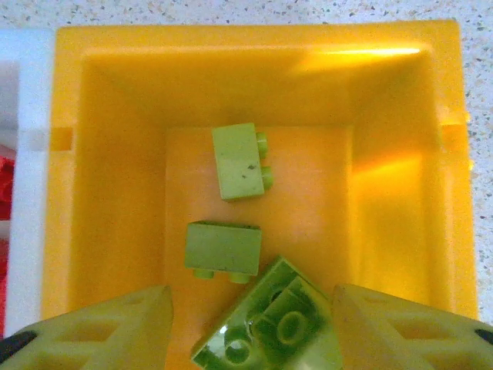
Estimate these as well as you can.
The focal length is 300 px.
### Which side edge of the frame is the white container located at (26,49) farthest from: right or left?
right

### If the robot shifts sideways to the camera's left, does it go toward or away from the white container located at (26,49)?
toward

